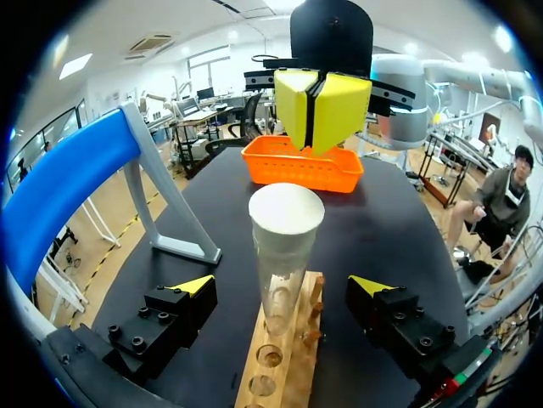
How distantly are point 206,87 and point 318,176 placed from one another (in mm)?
6348

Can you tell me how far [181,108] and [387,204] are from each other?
6.912ft

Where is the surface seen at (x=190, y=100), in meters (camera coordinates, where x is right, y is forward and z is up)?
(-1.083, 1.656, 1.342)

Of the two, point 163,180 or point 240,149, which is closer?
point 163,180

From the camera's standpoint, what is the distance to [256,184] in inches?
18.20

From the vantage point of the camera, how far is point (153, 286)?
23.7cm

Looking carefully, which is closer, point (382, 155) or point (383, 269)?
point (383, 269)

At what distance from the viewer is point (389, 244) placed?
0.996 feet

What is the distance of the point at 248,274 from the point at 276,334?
0.113 meters

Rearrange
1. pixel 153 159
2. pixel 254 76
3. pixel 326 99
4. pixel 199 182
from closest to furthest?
pixel 326 99, pixel 254 76, pixel 153 159, pixel 199 182

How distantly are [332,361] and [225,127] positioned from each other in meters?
4.709

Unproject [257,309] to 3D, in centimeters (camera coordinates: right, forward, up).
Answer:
(-3.3, 22.5, -13.6)

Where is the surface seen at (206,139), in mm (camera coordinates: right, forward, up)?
(-1075, 2304, 1055)

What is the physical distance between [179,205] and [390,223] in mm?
402

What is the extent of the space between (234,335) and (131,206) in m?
2.343

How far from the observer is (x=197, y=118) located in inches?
60.64

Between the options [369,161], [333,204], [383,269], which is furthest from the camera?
[369,161]

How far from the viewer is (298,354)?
163 millimetres

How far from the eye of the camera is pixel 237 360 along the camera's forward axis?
0.545 ft

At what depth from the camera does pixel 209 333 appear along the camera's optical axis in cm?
19.2

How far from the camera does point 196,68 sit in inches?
161.37

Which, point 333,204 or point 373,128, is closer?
point 333,204

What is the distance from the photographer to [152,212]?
5.248ft
